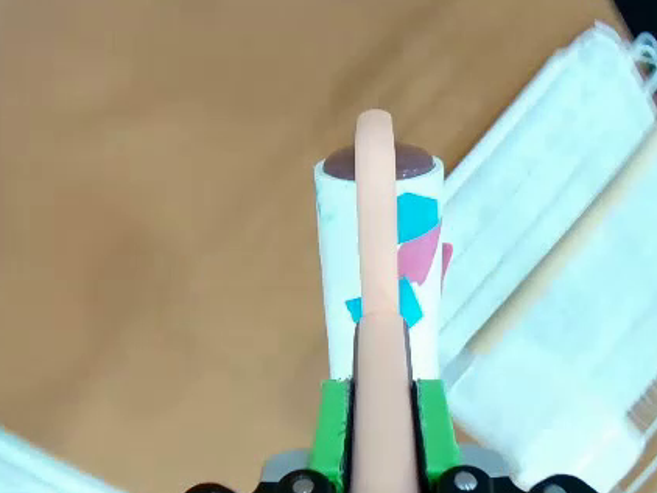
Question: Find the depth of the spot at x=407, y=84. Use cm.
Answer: 38.9 centimetres

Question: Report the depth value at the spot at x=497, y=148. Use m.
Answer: 0.426 metres

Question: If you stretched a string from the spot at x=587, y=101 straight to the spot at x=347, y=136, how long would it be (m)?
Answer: 0.217 metres

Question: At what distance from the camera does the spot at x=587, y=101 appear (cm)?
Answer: 43.7 centimetres

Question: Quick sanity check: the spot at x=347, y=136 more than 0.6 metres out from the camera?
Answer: no

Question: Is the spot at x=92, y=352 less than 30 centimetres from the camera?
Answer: no

